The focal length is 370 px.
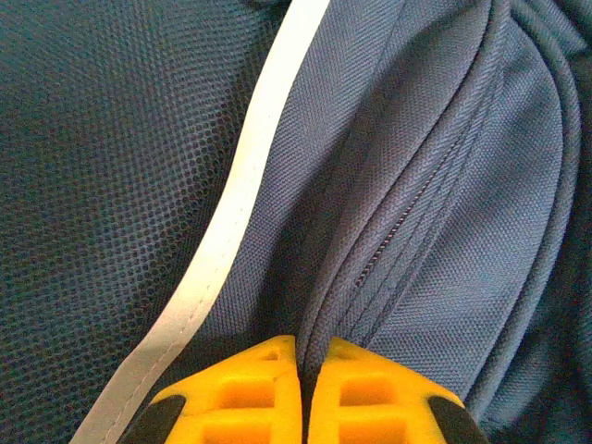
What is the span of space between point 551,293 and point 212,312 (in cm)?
10.8

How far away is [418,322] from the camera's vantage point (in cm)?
10.0

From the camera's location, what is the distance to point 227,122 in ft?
0.32

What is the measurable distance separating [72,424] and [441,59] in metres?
0.13

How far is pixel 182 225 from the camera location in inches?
3.62

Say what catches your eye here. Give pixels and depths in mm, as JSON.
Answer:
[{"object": "zipper", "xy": [398, 232], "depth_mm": 86}]

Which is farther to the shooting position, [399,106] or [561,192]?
[561,192]

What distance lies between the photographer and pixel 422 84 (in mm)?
93

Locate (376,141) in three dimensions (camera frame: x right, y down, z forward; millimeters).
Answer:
(20, -20, 90)

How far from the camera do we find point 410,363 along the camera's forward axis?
0.10 metres

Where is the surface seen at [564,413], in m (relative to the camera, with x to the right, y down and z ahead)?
(0.084, 0.059, 0.112)

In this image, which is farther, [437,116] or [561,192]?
[561,192]

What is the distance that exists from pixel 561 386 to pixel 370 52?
0.12 metres

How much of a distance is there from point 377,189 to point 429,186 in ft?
0.05

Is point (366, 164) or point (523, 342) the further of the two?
point (523, 342)

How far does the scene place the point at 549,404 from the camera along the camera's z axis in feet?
0.37

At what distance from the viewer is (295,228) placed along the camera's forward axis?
0.10 metres

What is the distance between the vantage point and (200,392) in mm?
65
